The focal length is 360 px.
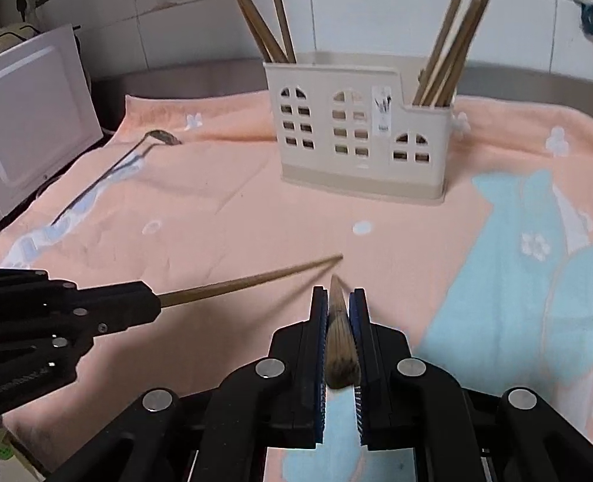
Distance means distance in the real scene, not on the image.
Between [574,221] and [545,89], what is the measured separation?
0.182 meters

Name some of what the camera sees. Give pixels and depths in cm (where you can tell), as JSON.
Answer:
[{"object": "holder", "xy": [358, 143], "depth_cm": 34.8}, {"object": "white microwave", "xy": [17, 114]}]

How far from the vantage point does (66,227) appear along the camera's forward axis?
41.0 centimetres

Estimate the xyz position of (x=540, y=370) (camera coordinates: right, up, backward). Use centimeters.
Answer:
(16.6, -9.5, -19.9)

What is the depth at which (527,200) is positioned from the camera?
342 mm

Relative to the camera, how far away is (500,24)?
341mm

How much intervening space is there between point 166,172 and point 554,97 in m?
0.533

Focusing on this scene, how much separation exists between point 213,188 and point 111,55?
0.426 meters

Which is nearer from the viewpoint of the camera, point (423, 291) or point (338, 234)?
point (423, 291)

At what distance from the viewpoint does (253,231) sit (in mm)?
362

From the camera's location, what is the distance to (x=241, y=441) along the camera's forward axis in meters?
0.057

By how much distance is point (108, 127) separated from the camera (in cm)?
66.7

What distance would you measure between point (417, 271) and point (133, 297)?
0.726 feet

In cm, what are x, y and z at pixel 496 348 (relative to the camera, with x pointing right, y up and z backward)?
(14.1, -8.0, -22.3)

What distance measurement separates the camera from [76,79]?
520 mm

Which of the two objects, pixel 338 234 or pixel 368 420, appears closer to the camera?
pixel 368 420

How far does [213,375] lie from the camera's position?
243 millimetres

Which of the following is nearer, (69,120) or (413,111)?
(413,111)
